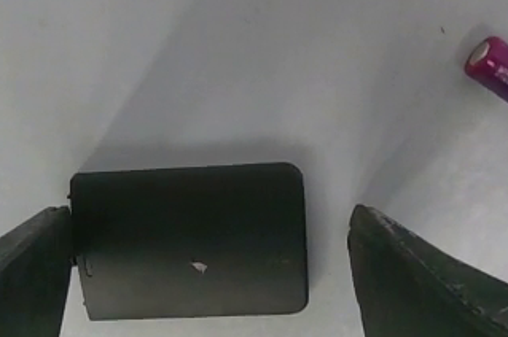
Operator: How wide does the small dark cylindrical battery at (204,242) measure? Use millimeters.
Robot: 37 millimeters.
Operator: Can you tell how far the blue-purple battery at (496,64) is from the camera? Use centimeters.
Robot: 13.2 centimeters.
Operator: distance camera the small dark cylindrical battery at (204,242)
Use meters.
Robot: 0.148 meters.
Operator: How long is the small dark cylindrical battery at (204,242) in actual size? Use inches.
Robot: 2.2 inches.
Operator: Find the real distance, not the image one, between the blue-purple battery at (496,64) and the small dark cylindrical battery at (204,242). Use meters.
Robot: 0.076 meters.
